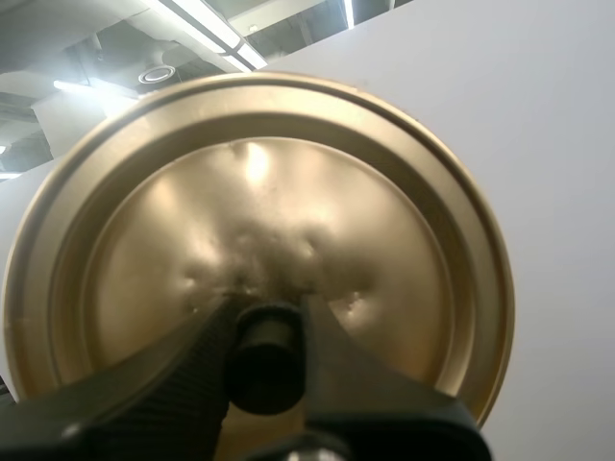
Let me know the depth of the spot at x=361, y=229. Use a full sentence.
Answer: The distance between the lens and the spot at x=361, y=229 is 13.4 centimetres.
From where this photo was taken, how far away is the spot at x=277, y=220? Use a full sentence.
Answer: The camera sees the spot at x=277, y=220 at a depth of 13.3 centimetres.
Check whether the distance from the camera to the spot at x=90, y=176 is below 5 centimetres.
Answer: No.
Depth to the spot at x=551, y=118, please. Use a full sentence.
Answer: The camera sees the spot at x=551, y=118 at a depth of 29.6 centimetres.
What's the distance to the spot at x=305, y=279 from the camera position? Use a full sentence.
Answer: The z-distance from the camera to the spot at x=305, y=279 is 13.4 centimetres.
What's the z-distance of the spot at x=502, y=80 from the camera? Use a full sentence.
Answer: The spot at x=502, y=80 has a depth from the camera of 29.0 centimetres.
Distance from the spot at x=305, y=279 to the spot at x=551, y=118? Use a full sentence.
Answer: The spot at x=305, y=279 lies at a distance from the spot at x=551, y=118 of about 27.3 centimetres.
